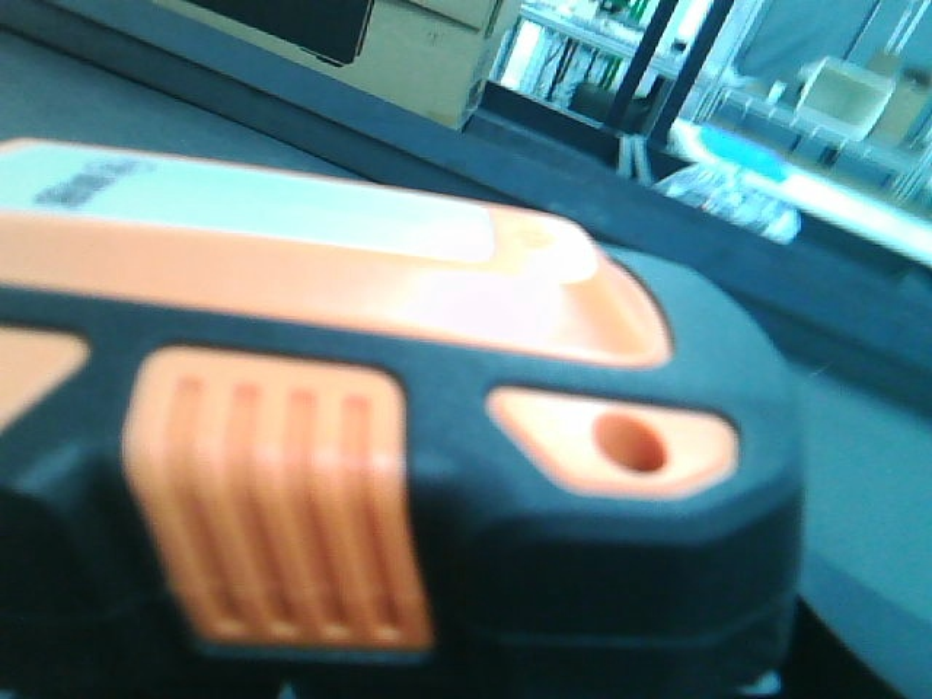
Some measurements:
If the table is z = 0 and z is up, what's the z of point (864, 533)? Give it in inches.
0.0 inches
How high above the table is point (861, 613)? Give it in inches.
8.3 inches
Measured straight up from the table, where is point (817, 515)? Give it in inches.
0.0 inches
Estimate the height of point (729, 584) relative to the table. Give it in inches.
8.7 inches
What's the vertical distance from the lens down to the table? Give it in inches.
10.1 inches
